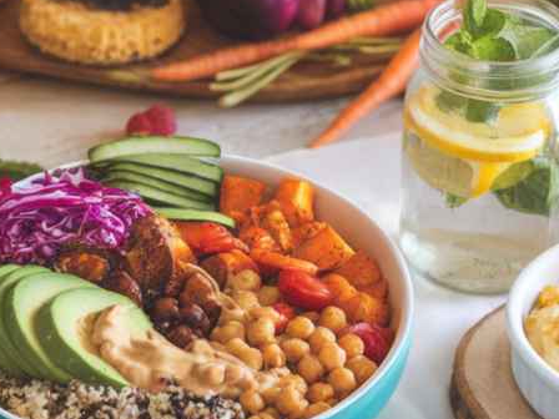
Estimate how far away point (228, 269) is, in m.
1.06
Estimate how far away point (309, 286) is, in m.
1.05
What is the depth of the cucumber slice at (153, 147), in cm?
111.0
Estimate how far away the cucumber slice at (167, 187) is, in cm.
109.8
